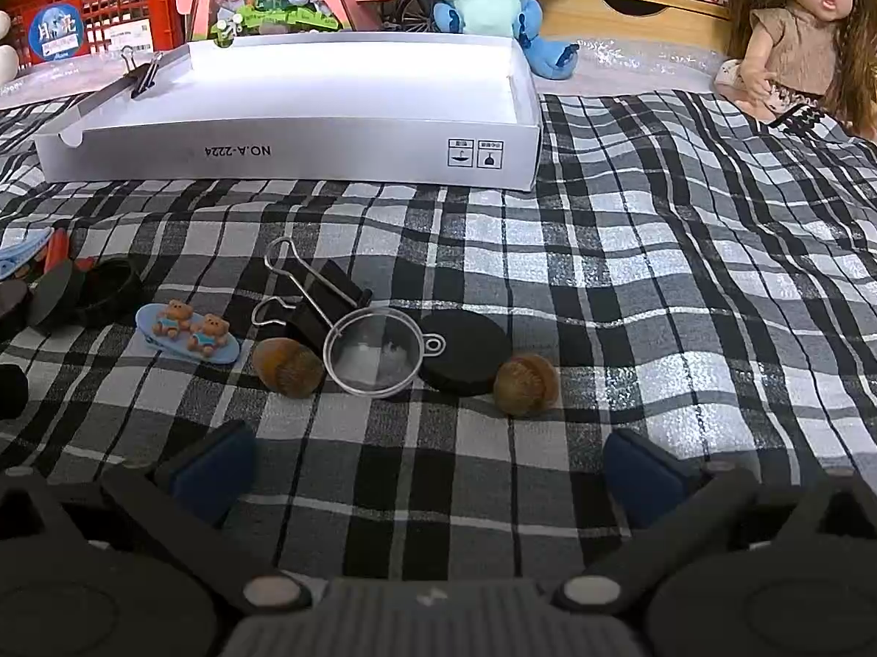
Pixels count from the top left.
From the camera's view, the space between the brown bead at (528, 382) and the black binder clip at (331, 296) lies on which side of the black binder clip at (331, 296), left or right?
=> right
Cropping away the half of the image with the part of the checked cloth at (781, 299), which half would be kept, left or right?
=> left
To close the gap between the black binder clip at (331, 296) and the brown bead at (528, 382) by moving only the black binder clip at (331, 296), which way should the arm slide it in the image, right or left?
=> right
